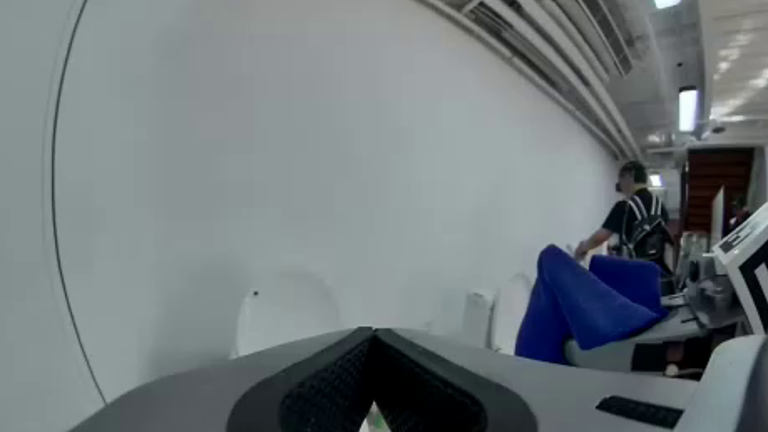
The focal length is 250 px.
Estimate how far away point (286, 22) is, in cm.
112.0
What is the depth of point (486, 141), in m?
1.802
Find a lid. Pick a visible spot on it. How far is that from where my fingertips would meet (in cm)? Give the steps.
Where the fingertips would meet: pixel (382, 322), depth ≈ 11.0 cm
Lid: pixel (286, 313), depth ≈ 88.9 cm
Ahead = object depth - fingertip depth = 88.9 - 11.0 = 77.9 cm
Right of the fingertips ≈ -30.4 cm
Down from the fingertips ≈ 35.5 cm
Distance = sqrt(ahead^2 + right^2 + down^2) = sqrt(77.9^2 + (-30.4)^2 + 35.5^2) = 90.8 cm
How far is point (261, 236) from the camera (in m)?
1.121
